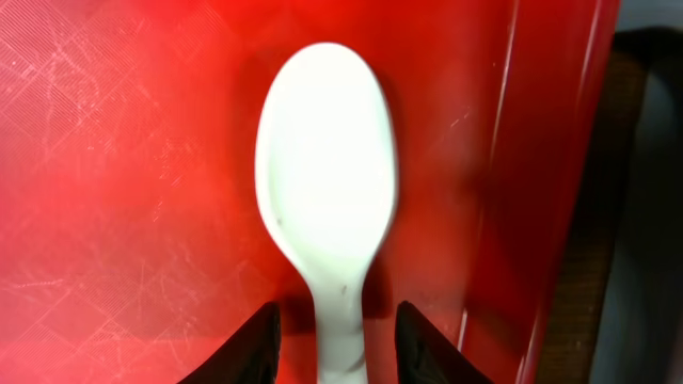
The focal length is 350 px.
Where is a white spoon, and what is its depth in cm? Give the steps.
Pixel: (326, 160)
Edges: (260, 213), (393, 213)
Apparent span = 393 - 260 = 133 px
Physical span ≈ 3.2 cm
Distance from the camera = focal length · physical span / apparent span = 350 · 3.2 / 133 = 8.4 cm
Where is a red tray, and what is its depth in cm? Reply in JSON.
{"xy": [106, 160], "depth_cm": 8.3}
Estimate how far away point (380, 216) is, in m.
0.09
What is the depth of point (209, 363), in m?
0.06
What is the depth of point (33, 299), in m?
0.09
